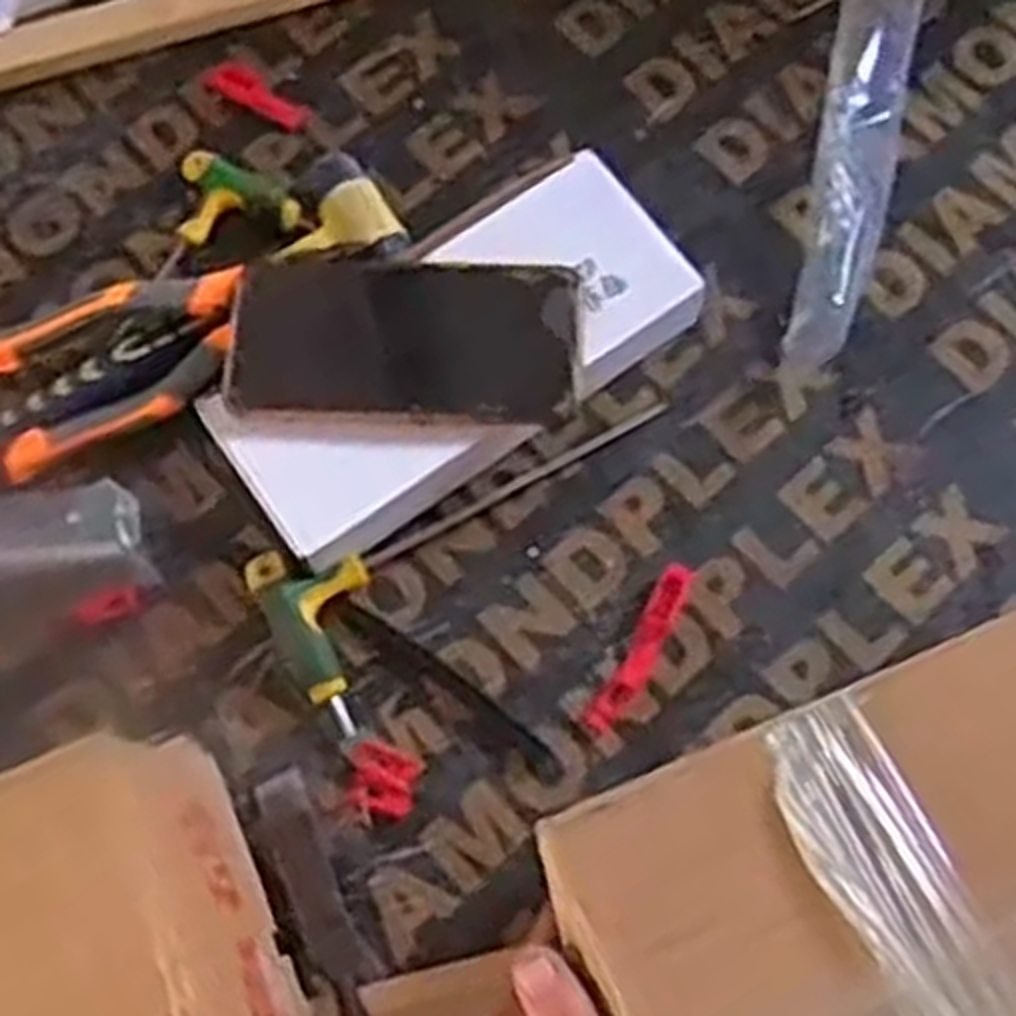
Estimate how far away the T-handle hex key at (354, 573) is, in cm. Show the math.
Edge pixels: (316, 705), (656, 404)
Real size: about 20.4 cm
Size in the image = sqrt((656 - 316)^2 + (705 - 404)^2) = 454 px
Focal length: about 1450 px
Depth = focal length * real size / size in the image = 1450 * 20.4 / 454 = 65.2 cm
